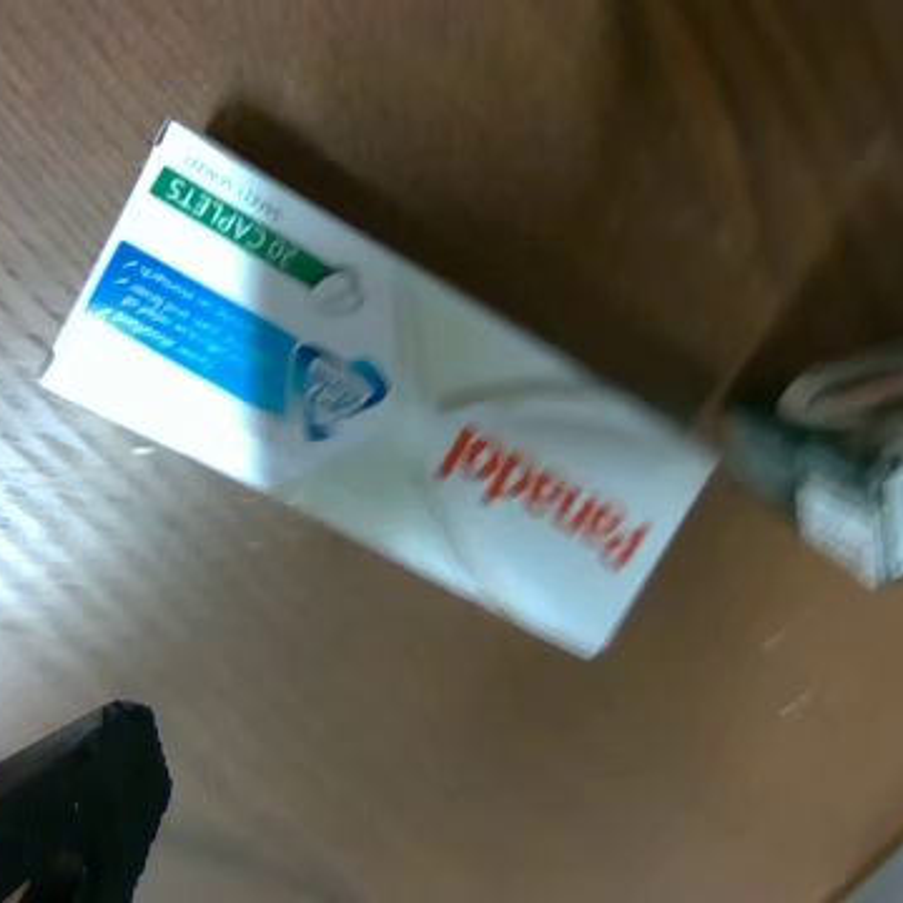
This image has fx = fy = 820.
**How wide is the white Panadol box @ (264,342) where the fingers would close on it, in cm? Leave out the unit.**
5.0

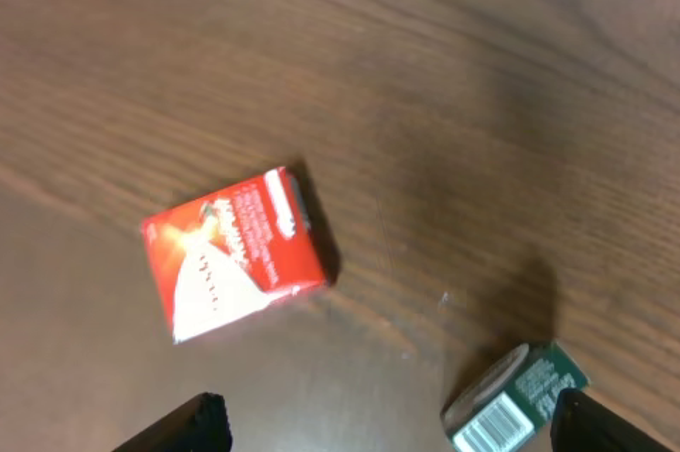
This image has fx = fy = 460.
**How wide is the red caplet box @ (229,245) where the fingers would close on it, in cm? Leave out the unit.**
8.9

